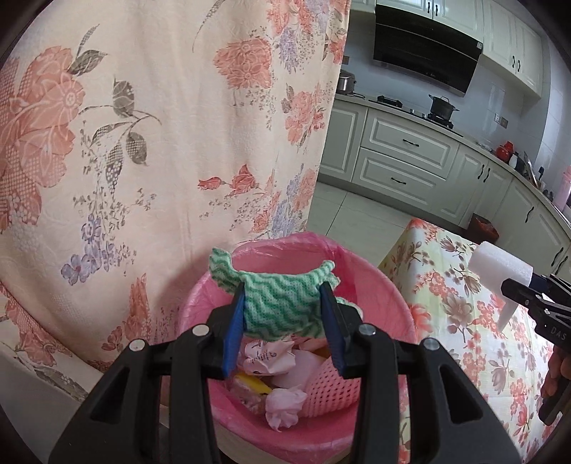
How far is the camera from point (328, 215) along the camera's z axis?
1.512 metres

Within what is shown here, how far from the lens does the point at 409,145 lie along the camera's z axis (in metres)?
1.314

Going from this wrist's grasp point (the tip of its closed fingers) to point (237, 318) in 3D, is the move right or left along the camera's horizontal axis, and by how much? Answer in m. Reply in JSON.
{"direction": "left", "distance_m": 0.020}

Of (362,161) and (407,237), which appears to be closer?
(407,237)

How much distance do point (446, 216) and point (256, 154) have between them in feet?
5.910

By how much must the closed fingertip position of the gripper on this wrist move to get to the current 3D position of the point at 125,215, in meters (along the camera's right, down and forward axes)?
(-0.131, -0.051, 0.017)

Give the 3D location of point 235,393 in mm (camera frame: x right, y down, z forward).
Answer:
(-68, 221, 243)

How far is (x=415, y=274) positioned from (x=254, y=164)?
1.067 ft

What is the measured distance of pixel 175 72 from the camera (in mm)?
132

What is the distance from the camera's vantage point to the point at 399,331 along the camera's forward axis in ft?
0.657

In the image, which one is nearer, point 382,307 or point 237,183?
point 382,307

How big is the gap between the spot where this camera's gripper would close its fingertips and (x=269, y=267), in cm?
15.4

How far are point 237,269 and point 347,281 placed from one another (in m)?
0.141

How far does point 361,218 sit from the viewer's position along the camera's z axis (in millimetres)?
1521

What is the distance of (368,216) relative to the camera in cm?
155.5

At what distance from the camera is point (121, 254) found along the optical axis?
5.54 inches

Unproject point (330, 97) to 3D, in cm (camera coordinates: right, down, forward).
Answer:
(11.3, -33.7, 45.5)

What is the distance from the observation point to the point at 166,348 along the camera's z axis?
70 millimetres

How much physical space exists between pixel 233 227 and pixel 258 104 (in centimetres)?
17.4

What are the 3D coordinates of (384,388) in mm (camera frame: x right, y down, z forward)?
(29, 44, 47)

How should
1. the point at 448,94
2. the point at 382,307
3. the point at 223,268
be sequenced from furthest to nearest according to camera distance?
the point at 448,94
the point at 382,307
the point at 223,268

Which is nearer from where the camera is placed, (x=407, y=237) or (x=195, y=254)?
(x=195, y=254)

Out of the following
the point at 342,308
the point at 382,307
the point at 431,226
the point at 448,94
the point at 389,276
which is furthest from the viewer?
the point at 448,94

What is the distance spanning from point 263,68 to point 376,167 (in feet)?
5.126

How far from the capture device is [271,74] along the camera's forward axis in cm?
22.4

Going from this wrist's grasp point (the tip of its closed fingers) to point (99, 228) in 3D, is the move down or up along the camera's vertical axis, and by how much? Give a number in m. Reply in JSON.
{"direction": "up", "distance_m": 0.039}

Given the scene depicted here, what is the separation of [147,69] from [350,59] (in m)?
2.164
